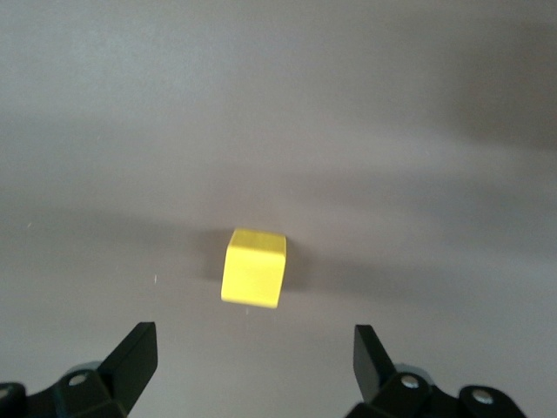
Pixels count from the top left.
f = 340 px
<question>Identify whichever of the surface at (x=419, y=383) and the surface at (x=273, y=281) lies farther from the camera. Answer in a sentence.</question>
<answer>Of the surface at (x=419, y=383) and the surface at (x=273, y=281), the one with the larger depth is the surface at (x=273, y=281).</answer>
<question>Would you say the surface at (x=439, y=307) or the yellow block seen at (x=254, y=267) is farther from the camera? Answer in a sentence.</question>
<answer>Comparing the yellow block seen at (x=254, y=267) and the surface at (x=439, y=307), the more distant object is the surface at (x=439, y=307).</answer>
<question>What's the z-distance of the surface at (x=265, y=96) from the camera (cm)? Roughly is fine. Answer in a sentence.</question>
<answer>The camera's distance to the surface at (x=265, y=96) comes out to 29cm.</answer>
